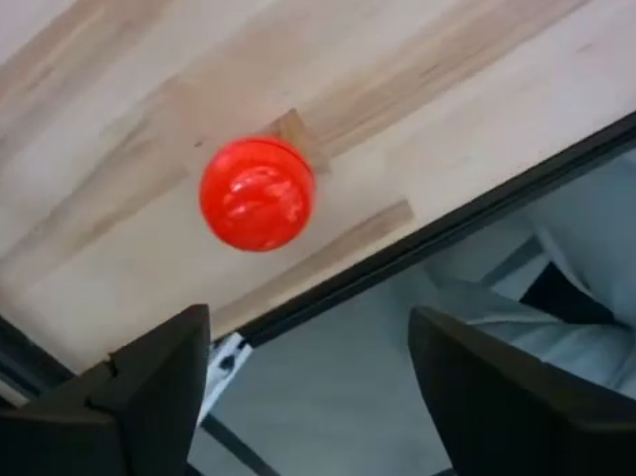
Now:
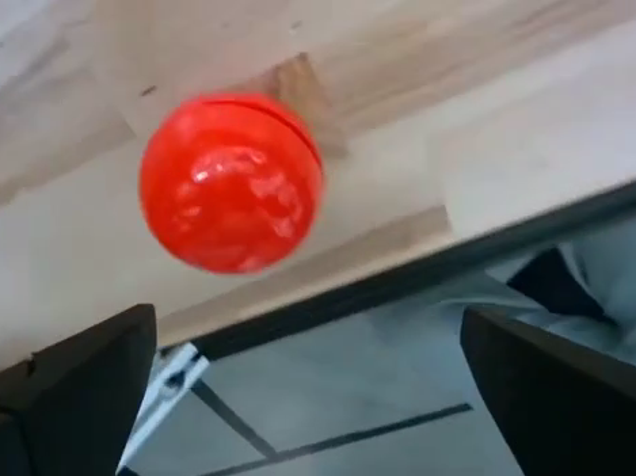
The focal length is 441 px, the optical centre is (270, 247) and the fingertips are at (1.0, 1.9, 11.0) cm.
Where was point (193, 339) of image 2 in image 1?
[238, 329]
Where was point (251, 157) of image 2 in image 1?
[268, 172]
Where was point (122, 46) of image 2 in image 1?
[182, 118]
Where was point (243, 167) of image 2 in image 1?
[263, 178]
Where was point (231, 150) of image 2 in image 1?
[255, 169]
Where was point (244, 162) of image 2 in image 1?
[264, 175]
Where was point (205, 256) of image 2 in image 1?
[244, 239]
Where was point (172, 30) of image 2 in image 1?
[212, 104]
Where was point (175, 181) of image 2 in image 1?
[222, 194]
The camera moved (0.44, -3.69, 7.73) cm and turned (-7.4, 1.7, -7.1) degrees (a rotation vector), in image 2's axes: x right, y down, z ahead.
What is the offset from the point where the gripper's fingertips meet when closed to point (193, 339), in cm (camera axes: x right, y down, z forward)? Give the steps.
Match in image 1: (238, 329)
Lens distortion: small
With the camera's turn undone = (238, 329) rotated by (7.4, -1.7, 7.1) degrees = (219, 266)
Disparity in y = 266 − 339 = -73 px
Pixels from centre = 266 − 247 = 19 px
Depth = (focal length × move down − pixels from centre × move ahead) / disparity = (441 × (-3.69) − 19 × 7.73) / (-73) = (-1627.29 − 146.87) / (-73) = -1774.16 / (-73) = 24.3 cm
Right of the camera = (x − centre x) × depth / focal length = (193 − 270) × 24.3 / 441 = -4.2 cm
Down from the camera = (y − centre y) × depth / focal length = (339 − 247) × 24.3 / 441 = 5.1 cm
From the fingertips = (right, down, depth) − fingertips = (-4.2, 5.1, 24.3) − (1.0, 1.9, 11.0) = (-5.2, 3.2, 13.3) cm
Would the fingertips close on that exact spot? no
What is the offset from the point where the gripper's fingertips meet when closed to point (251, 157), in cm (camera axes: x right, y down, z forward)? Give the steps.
Match in image 1: (268, 172)
Lens distortion: small
With the camera's turn undone = (268, 172) rotated by (7.4, -1.7, 7.1) degrees = (268, 111)
Disparity in y = 111 − 157 = -46 px
Pixels from centre = 111 − 247 = -136 px
Depth = (focal length × move down − pixels from centre × move ahead) / disparity = (441 × (-3.69) − (-136) × 7.73) / (-46) = (-1627.29 − (-1051.28)) / (-46) = -576.01 / (-46) = 12.5 cm
Right of the camera = (x − centre x) × depth / focal length = (251 − 270) × 12.5 / 441 = -0.5 cm
Down from the camera = (y − centre y) × depth / focal length = (157 − 247) × 12.5 / 441 = -2.6 cm
From the fingertips = (right, down, depth) − fingertips = (-0.5, -2.6, 12.5) − (1.0, 1.9, 11.0) = (-1.5, -4.5, 1.5) cm
Would the fingertips close on that exact spot? no
